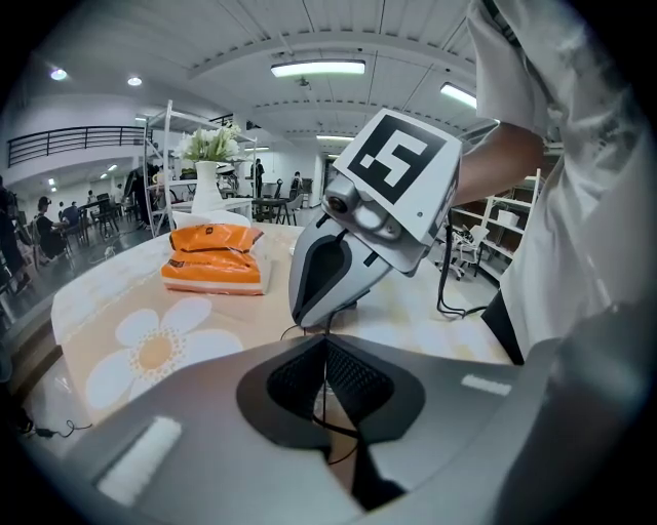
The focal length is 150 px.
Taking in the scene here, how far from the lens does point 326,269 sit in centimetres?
15.6

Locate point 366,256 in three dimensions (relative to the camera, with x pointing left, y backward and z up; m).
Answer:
(-0.036, -0.123, 0.001)

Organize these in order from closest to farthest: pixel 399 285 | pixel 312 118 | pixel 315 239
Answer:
pixel 315 239 → pixel 399 285 → pixel 312 118

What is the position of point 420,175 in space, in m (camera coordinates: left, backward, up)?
(-0.057, -0.075, 0.048)

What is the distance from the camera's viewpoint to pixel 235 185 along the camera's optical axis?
2.42m

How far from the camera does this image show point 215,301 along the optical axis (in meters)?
0.17

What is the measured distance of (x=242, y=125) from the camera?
267.8 cm

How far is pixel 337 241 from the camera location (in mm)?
143

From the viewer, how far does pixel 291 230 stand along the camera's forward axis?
487 mm

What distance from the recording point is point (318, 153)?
13.722 feet

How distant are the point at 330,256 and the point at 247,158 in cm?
341.5

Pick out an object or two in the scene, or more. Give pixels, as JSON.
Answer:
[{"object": "railed mezzanine", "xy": [71, 138]}]

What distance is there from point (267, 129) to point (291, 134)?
74.3cm

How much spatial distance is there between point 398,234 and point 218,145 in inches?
18.28

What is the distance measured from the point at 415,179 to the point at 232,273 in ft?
0.68

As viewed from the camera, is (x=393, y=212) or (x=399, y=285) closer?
(x=393, y=212)

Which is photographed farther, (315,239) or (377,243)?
(315,239)

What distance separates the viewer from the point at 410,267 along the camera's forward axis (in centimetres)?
10.4
